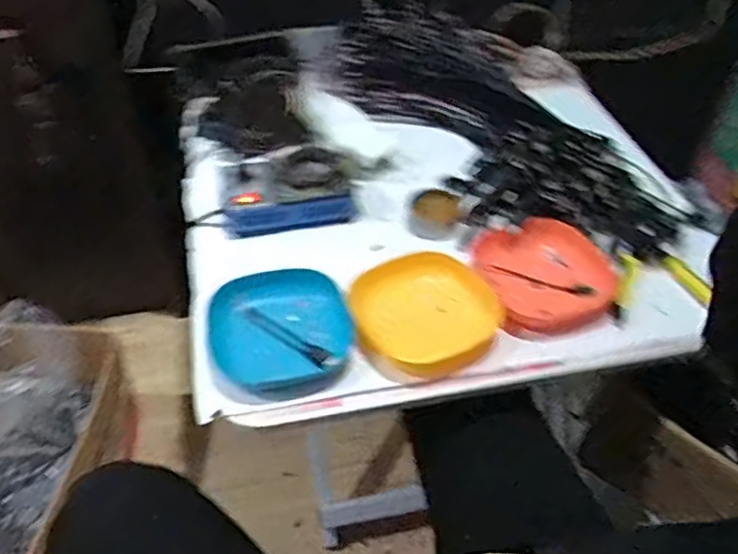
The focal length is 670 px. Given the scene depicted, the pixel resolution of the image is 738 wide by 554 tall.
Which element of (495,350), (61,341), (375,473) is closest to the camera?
(495,350)

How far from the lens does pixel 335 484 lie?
1.109 meters

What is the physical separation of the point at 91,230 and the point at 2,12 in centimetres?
38.3

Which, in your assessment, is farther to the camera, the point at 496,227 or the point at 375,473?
the point at 375,473

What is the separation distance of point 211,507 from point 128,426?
52.0 cm

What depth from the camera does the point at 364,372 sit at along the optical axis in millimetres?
644

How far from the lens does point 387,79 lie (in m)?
1.002

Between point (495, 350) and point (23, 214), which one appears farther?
point (23, 214)

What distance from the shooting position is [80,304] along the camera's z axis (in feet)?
4.087

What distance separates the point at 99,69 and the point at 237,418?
1.831 ft

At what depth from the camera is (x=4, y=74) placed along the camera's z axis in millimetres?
907

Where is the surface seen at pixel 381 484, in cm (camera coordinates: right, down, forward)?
(2.2, 34.6, 112.1)

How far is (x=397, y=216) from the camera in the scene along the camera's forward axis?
2.619ft

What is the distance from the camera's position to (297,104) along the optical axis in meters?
0.866

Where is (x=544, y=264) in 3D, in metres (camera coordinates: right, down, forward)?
(0.195, -0.013, 0.745)

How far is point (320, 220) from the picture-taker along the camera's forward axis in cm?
77.4

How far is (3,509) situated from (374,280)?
0.626 meters

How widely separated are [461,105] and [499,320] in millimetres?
404

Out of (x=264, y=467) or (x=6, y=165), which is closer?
(x=6, y=165)

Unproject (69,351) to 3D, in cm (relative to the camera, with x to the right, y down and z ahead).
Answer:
(-45.1, 11.2, 101.2)

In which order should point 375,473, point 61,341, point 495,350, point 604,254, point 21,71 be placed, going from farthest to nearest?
1. point 375,473
2. point 61,341
3. point 21,71
4. point 604,254
5. point 495,350

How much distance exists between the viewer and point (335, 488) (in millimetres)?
1110

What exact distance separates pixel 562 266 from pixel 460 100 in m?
0.338
